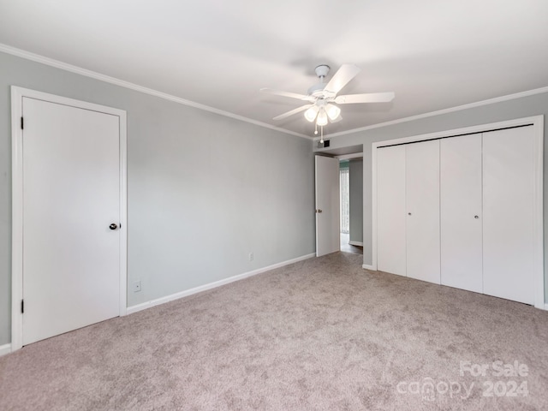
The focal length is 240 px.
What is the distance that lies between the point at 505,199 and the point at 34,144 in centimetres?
476

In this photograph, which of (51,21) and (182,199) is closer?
(51,21)

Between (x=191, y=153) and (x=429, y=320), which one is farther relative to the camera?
(x=191, y=153)

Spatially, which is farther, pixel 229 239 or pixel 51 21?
pixel 229 239

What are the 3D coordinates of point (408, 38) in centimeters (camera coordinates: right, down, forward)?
(98, -121, 177)

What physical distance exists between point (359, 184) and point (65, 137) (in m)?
5.36

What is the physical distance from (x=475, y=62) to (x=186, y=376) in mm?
3359

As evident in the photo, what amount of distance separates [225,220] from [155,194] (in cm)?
98

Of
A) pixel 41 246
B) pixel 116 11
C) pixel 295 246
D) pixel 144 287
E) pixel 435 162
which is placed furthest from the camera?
pixel 295 246

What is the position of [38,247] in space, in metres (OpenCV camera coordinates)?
(-1.97, 0.35, 2.04)

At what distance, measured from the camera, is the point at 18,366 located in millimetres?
1761

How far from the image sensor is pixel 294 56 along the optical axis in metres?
1.96

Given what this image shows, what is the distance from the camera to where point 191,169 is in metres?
2.99

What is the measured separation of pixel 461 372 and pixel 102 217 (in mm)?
3189

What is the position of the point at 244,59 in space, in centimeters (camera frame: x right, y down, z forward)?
(-24, -121, 202)

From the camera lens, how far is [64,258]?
7.09 ft

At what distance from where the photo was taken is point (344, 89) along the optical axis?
2.57 metres

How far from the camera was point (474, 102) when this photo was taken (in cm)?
297

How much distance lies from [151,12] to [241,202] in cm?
235

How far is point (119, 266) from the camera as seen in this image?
246cm

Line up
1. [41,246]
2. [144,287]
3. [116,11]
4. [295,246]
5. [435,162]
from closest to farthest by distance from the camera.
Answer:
[116,11] → [41,246] → [144,287] → [435,162] → [295,246]

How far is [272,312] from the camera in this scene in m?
2.56

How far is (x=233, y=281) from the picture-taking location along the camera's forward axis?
343cm
